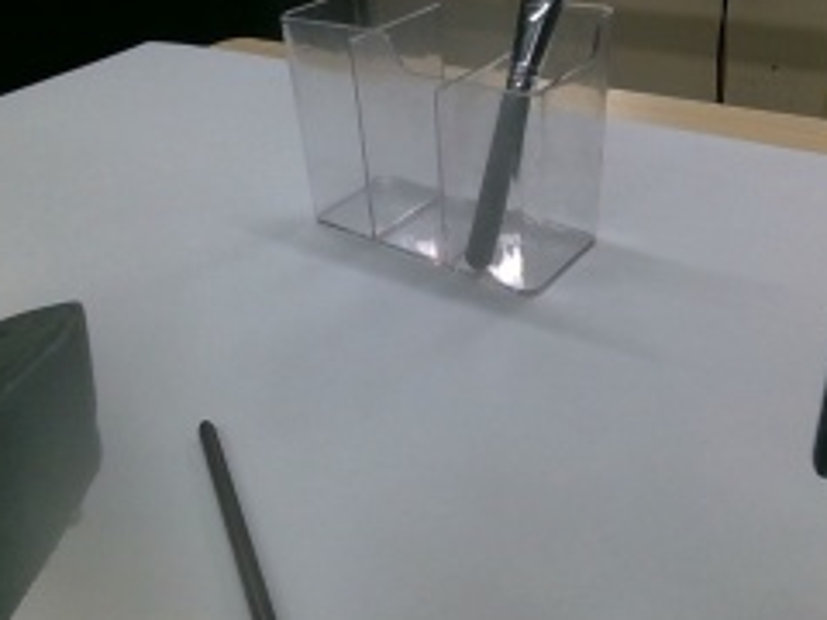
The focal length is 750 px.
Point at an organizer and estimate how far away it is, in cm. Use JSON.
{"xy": [432, 105], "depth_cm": 28.4}
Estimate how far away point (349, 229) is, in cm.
35.6
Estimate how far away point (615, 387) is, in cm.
25.3
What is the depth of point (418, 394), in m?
0.260
